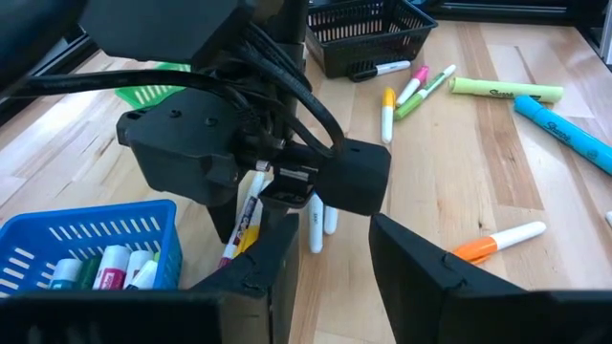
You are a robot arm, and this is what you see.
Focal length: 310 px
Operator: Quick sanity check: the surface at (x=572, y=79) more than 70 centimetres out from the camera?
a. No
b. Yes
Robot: a. No
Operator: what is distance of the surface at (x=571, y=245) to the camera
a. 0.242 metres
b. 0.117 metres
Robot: a. 0.242 metres
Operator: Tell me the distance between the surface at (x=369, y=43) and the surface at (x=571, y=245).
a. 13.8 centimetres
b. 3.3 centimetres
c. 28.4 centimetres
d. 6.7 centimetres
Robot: c. 28.4 centimetres
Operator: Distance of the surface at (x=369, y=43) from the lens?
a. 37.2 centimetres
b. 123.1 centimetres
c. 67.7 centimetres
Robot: a. 37.2 centimetres
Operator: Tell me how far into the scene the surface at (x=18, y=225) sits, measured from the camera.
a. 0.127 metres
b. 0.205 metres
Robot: b. 0.205 metres
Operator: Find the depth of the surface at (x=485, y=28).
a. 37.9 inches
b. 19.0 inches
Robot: b. 19.0 inches
